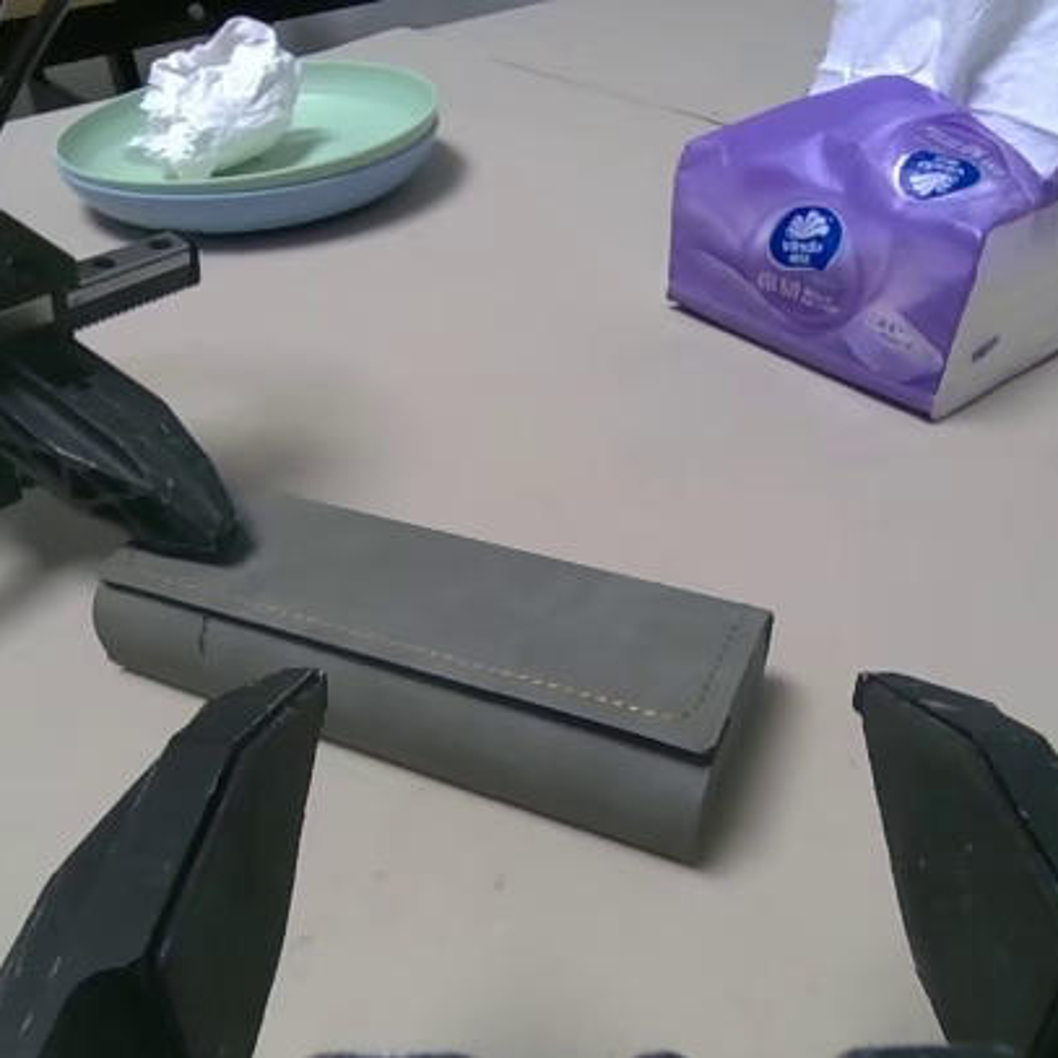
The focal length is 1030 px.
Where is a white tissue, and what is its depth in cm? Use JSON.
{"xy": [219, 102], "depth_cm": 48.2}
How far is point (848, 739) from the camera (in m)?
0.23
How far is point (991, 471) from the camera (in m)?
0.31
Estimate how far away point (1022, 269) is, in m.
0.32
